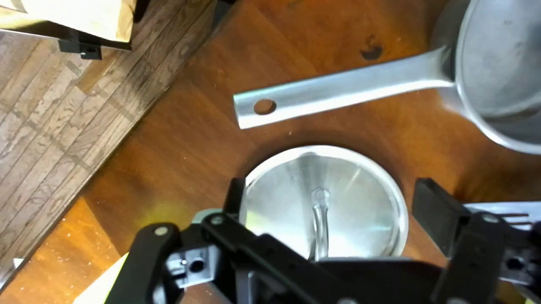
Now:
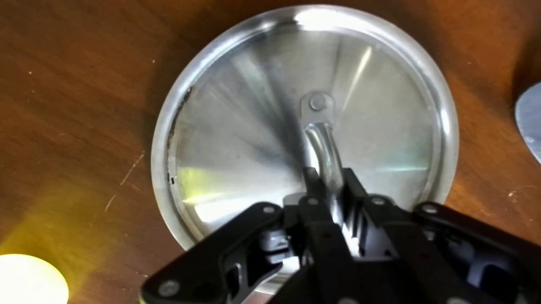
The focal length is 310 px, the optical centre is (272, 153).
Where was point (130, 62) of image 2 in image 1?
[233, 159]
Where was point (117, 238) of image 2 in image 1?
hidden
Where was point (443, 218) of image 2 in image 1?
on the gripper
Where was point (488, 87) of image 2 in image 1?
hidden
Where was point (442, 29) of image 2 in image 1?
[409, 165]
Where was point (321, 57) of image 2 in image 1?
[335, 173]
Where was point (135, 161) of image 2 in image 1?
hidden
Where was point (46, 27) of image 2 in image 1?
[197, 138]
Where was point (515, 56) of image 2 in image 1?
[454, 186]
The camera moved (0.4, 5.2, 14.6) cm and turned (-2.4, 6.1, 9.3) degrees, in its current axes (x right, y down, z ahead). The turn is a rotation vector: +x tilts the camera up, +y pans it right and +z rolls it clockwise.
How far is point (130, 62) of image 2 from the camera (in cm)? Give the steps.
Same point in image 1: (233, 159)
Lens distortion: small
With the camera's turn undone = (233, 159) rotated by (2.4, -6.1, -9.3) degrees = (200, 155)
Parallax in y = 155 − 62 = 93 px
Pixels from centre = 155 − 153 = 2 px
Depth = (focal length × move down − pixels from centre × move ahead) ÷ parallax = (310 × 5.2 − 2 × 14.6) ÷ 93 = (1612 − 29.2) ÷ 93 = 1582.8 ÷ 93 = 17.0 cm
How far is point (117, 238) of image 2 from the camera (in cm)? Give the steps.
Same point in image 1: hidden, so can't triangulate
Depth by eye ≈ 20.6 cm
